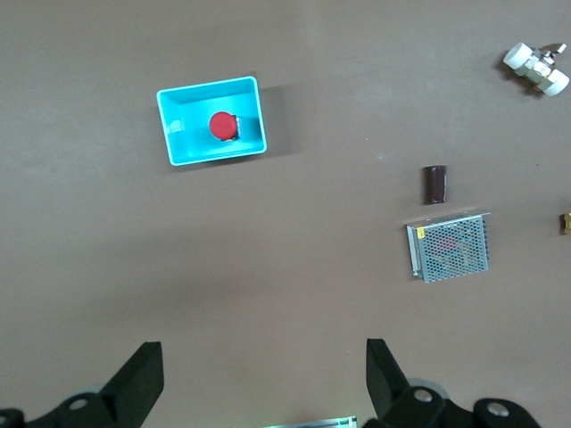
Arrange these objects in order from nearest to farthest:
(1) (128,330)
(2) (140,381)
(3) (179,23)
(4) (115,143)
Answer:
1. (2) (140,381)
2. (3) (179,23)
3. (4) (115,143)
4. (1) (128,330)

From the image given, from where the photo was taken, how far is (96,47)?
1.784 feet

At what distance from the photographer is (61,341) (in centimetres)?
65.0

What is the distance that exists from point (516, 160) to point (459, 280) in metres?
0.228

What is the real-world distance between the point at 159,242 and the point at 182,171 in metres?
0.135

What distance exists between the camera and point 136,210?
598 mm

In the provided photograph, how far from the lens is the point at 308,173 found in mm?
587

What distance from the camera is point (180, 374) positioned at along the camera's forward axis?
66.6 centimetres

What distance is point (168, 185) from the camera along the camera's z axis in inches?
23.21

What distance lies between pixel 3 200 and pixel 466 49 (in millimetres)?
814

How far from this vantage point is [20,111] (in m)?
0.563

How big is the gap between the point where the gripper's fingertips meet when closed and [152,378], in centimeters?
5.2

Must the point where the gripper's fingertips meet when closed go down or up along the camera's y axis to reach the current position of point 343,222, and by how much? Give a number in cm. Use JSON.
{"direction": "up", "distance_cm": 5.4}

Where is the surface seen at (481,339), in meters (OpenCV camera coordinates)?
(0.368, 0.231, 0.653)

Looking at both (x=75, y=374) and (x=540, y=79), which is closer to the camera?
(x=540, y=79)

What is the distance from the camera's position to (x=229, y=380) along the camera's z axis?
2.196 feet

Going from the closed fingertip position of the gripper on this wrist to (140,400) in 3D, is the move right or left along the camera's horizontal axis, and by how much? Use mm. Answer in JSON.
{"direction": "left", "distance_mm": 45}

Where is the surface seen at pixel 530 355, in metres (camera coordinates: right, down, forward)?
(0.467, 0.265, 0.660)

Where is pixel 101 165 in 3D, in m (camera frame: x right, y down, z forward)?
(-0.317, -0.089, 0.582)

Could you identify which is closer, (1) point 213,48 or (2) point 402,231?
(1) point 213,48

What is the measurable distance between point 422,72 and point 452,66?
50 millimetres

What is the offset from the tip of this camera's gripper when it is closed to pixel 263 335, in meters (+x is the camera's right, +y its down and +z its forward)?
(-0.036, 0.159, 0.485)

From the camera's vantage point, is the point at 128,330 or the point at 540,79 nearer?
the point at 540,79

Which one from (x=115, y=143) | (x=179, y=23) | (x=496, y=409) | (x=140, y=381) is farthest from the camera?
(x=115, y=143)

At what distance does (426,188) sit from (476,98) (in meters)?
0.165

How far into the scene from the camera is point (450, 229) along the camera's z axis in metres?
0.582

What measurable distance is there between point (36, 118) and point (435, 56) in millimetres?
659
